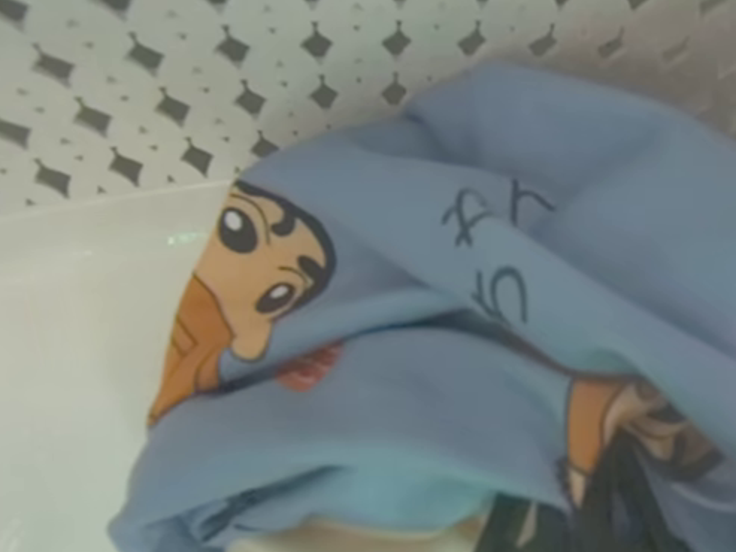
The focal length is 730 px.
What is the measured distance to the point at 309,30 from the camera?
0.352 feet

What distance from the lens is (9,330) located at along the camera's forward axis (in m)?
0.145

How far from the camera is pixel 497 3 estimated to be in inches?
4.08

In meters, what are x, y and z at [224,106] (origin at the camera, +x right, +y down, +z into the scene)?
(-0.021, -0.025, 0.122)

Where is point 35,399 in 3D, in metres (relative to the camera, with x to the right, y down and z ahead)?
(-0.056, 0.022, 0.146)

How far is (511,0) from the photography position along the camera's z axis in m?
0.103

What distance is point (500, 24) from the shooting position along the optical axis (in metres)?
0.108

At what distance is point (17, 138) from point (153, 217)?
0.090 ft

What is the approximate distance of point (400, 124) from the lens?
0.400ft

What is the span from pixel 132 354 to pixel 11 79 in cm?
5.4

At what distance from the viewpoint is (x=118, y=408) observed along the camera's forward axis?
147 millimetres

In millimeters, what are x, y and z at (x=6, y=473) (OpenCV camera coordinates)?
(-60, 34, 145)

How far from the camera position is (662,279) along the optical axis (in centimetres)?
7.9

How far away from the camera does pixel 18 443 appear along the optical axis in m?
0.145
